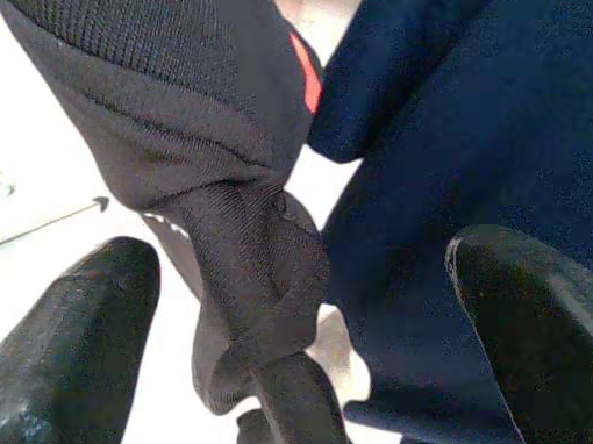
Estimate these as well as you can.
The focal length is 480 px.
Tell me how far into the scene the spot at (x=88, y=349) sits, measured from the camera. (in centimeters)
about 6.3 cm

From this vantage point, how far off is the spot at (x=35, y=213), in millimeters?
about 786 mm

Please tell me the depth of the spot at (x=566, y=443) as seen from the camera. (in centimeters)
about 6.8 cm

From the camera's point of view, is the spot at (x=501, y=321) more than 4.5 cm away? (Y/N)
Y

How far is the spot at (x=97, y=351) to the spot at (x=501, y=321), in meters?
about 0.068 m

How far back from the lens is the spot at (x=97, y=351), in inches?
about 2.6 in

